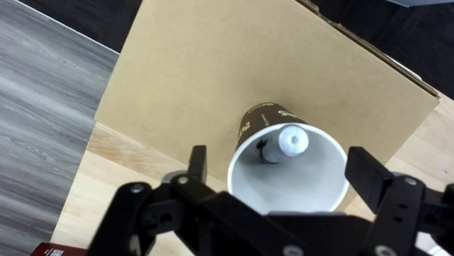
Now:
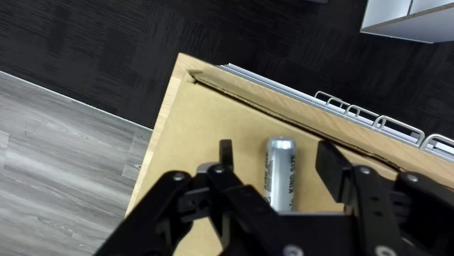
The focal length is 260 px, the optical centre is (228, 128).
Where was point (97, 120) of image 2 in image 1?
[76, 44]
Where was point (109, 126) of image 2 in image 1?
[88, 51]
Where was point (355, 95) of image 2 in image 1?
hidden
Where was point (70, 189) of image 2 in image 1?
[45, 113]
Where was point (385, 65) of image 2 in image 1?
[363, 23]
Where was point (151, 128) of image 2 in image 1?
hidden
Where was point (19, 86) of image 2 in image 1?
out of view
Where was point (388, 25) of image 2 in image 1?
out of view
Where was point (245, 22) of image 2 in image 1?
out of view
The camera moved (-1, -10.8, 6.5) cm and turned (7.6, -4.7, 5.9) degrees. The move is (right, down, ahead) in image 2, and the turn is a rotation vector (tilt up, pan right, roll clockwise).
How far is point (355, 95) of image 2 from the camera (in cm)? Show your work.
Match in image 1: hidden, so can't triangulate
Depth ≈ 110.9 cm
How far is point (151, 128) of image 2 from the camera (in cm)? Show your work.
Match in image 1: hidden, so can't triangulate
Depth ≈ 116.5 cm
